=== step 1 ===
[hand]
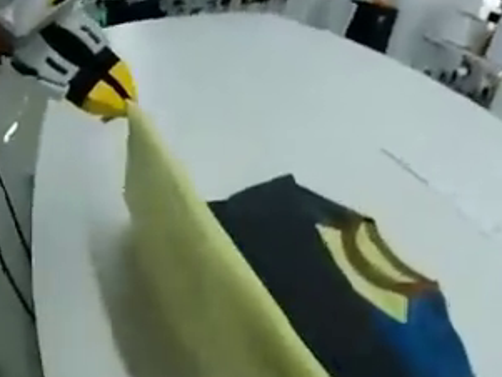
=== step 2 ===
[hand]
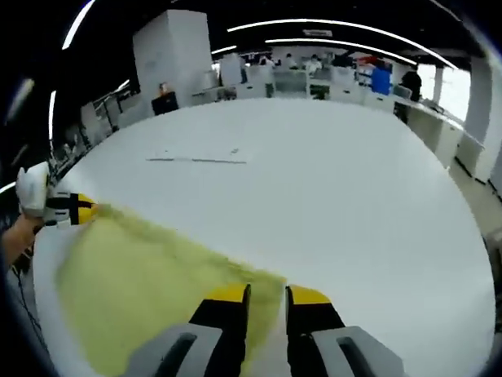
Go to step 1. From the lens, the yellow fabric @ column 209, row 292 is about one hundred ninety-four millimetres away.
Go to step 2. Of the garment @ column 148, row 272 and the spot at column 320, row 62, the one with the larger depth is the spot at column 320, row 62.
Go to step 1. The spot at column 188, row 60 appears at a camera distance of nine hundred seventy millimetres.
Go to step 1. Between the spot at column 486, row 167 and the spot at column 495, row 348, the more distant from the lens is the spot at column 486, row 167.
